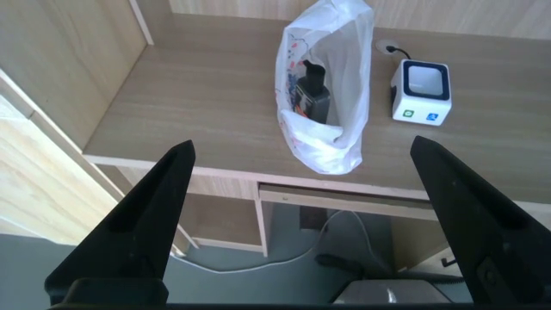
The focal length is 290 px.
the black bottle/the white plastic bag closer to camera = the black bottle
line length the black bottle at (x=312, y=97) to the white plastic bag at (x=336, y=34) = 0.24 meters
